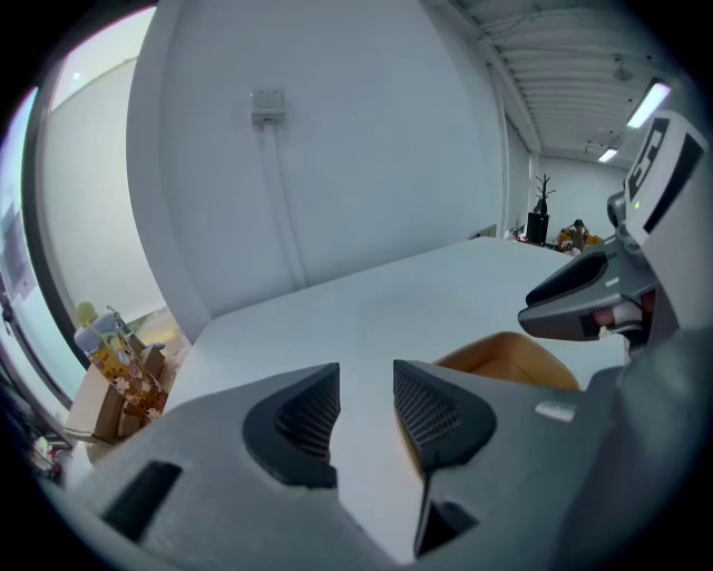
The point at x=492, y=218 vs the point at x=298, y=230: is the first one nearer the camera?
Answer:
No.
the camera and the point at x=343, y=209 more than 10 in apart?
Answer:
Yes.
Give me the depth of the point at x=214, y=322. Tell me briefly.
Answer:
The camera is 13.6 in from the point at x=214, y=322.
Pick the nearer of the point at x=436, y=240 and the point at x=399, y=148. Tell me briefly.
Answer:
The nearer one is the point at x=399, y=148.
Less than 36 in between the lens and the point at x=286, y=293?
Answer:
Yes.
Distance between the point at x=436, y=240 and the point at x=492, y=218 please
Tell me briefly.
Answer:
roughly 37.1 in
